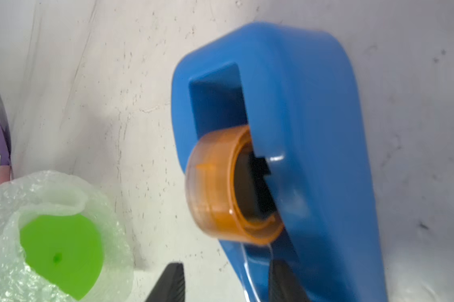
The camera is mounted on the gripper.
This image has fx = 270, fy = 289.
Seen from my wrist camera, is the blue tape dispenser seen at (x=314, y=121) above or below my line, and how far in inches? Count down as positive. -2.1
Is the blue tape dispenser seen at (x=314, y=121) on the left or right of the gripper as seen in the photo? right
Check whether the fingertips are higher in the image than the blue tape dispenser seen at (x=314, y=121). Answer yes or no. no
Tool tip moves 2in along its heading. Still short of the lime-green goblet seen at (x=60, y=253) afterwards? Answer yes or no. yes
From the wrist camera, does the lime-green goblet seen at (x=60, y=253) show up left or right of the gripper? left
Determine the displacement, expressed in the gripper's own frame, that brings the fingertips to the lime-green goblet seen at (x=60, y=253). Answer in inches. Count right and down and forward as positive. -4.8, 3.2, 3.0
